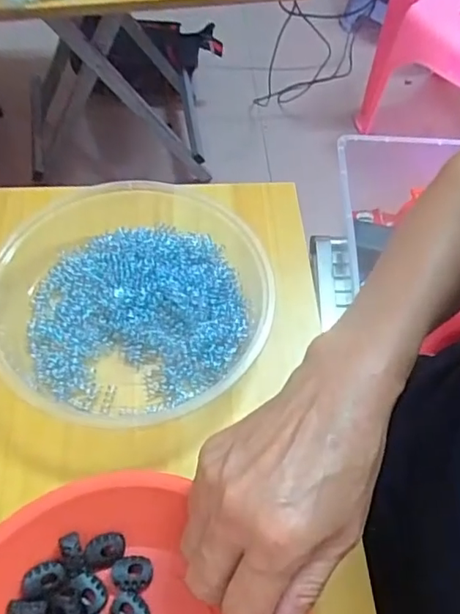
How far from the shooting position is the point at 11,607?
0.299m

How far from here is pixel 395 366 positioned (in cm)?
27.7

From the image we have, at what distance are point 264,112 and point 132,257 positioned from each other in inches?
37.65

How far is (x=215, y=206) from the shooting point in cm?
40.6

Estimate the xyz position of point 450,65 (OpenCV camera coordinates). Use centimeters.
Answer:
(39.0, -42.6, 93.3)

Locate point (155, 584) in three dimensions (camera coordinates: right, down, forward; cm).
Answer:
(-4.2, 15.7, 32.0)

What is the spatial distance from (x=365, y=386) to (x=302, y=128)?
111.3 cm

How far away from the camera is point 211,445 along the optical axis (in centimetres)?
28.1

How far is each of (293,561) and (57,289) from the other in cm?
26.0

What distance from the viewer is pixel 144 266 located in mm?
406

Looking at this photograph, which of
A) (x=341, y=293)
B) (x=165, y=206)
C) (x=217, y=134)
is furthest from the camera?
(x=217, y=134)

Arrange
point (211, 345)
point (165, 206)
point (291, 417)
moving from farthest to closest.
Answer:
point (165, 206), point (211, 345), point (291, 417)

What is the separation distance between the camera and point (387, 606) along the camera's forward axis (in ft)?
1.203

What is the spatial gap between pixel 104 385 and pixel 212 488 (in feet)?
0.443

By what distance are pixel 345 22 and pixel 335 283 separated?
88.4 cm

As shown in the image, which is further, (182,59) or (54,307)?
(182,59)

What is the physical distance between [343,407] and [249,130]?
108.7 centimetres

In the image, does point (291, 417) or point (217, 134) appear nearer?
point (291, 417)

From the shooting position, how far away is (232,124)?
1238 millimetres

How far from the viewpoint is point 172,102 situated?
1.284 metres

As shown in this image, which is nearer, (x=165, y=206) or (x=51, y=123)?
(x=165, y=206)

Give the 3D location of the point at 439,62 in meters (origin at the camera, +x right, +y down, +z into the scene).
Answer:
(0.371, -0.433, 0.938)

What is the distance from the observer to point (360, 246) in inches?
31.16
